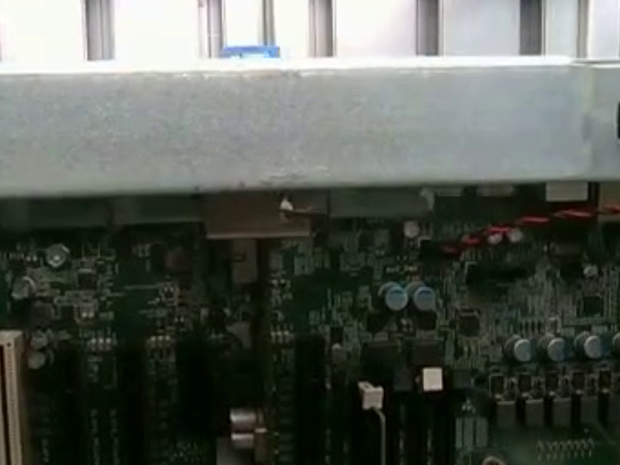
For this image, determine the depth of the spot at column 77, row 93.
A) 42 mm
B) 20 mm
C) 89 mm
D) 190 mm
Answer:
C
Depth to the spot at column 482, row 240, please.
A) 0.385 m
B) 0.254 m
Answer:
B
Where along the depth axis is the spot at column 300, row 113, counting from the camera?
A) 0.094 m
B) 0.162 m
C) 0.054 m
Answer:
A
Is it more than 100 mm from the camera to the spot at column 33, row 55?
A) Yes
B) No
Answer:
A
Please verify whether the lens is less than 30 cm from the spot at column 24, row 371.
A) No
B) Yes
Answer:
B
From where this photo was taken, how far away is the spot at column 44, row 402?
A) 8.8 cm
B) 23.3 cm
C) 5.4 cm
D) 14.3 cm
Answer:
B
